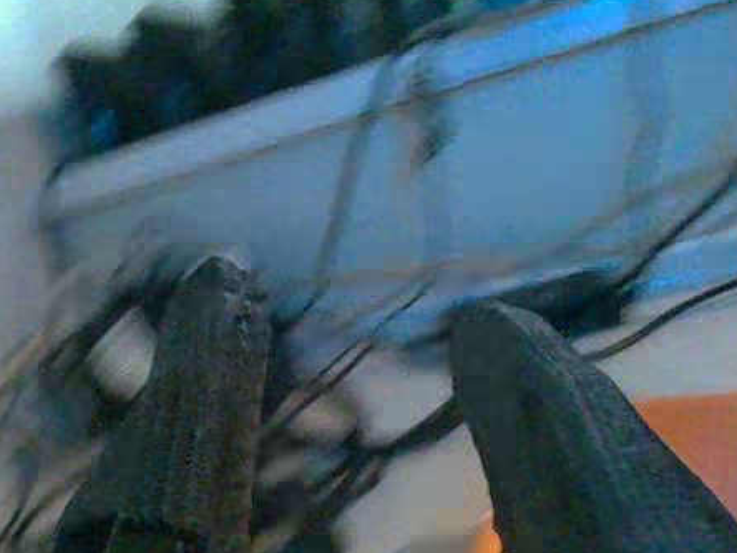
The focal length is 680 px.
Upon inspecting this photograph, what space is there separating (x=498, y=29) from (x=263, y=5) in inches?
8.81

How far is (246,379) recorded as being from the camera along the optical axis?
0.268 feet

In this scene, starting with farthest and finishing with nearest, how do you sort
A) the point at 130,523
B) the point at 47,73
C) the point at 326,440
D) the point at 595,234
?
the point at 47,73 > the point at 595,234 > the point at 326,440 > the point at 130,523

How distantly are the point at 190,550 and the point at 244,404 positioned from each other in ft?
0.07

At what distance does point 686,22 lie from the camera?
489 millimetres

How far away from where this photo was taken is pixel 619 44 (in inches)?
19.69

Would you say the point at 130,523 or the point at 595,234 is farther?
the point at 595,234

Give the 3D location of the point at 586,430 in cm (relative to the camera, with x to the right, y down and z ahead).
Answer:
(2.2, 1.6, 7.0)

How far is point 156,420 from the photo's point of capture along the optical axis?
0.222 feet

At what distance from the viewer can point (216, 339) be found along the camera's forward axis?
0.08 m

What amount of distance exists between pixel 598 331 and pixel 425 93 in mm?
222

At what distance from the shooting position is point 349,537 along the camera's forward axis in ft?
1.23

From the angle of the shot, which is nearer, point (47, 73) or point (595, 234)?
point (595, 234)

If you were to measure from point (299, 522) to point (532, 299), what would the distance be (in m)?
0.26

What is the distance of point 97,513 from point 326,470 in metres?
0.38

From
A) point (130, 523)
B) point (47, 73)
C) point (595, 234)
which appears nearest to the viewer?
point (130, 523)

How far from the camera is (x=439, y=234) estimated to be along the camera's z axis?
0.56 meters

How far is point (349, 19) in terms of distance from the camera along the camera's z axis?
0.58 m

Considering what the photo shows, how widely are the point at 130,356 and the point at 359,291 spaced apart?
201 millimetres

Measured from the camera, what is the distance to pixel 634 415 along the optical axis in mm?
75

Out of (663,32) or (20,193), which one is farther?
(20,193)

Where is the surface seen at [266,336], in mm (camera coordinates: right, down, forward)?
(-15, 9, 97)

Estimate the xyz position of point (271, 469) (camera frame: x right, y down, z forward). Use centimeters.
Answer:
(-6.6, 13.1, 44.7)
